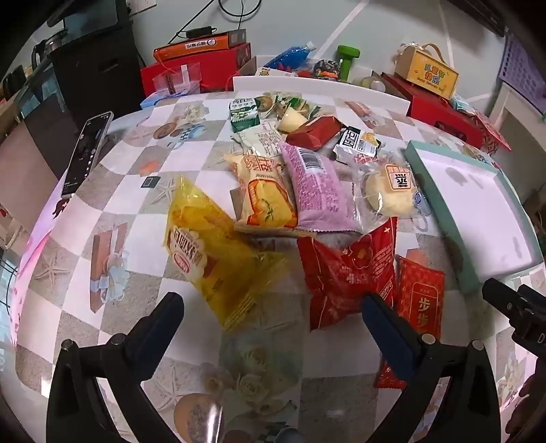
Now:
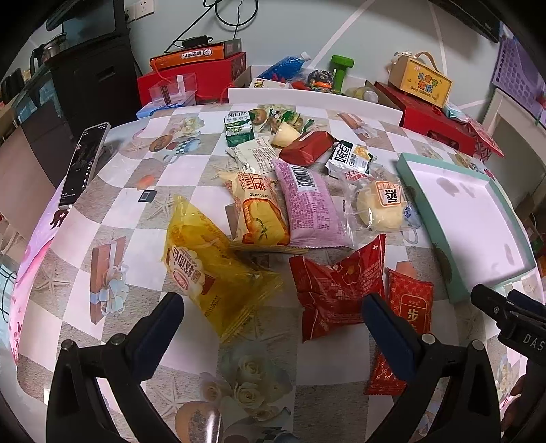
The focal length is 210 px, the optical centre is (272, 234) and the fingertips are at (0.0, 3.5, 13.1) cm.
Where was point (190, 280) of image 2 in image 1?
[191, 263]
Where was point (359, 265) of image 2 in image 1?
[370, 249]
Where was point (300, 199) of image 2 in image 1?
[307, 181]
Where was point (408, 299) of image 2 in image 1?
[419, 287]
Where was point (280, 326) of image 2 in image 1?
[286, 313]
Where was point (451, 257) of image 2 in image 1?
[463, 247]
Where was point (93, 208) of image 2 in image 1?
[95, 195]
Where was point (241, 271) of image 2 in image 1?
[246, 252]
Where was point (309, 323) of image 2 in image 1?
[317, 310]
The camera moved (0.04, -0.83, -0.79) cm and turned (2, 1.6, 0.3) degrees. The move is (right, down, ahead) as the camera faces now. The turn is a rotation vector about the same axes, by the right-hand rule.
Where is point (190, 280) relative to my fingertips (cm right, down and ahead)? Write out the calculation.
Match in image 1: (191, 263)
Lens distortion: too large to triangulate
Estimated depth: about 12.8 cm
Right of the camera: about -5.3 cm
Down from the camera: about 3.0 cm
Offset = (right, down, depth) - fingertips = (-5.3, 3.0, 12.8) - (0.0, 3.5, 13.1) = (-5.3, -0.5, -0.3) cm
Is that point where the fingertips would close? no
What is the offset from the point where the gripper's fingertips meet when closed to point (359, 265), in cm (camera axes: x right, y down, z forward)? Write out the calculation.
Match in image 1: (370, 249)
Lens distortion: small
Corrected for the turn = (370, 249) rotated by (-2, -1.6, -0.3) degrees = (363, 256)
Disparity in y = 256 - 265 = -9 px, too small to triangulate
Estimated depth: about 13.8 cm
Right of the camera: about 6.1 cm
Down from the camera: about 2.2 cm
Offset = (right, down, depth) - fingertips = (6.1, 2.2, 13.8) - (0.0, 3.5, 13.1) = (6.1, -1.3, 0.7) cm
Is that point where the fingertips would close? no
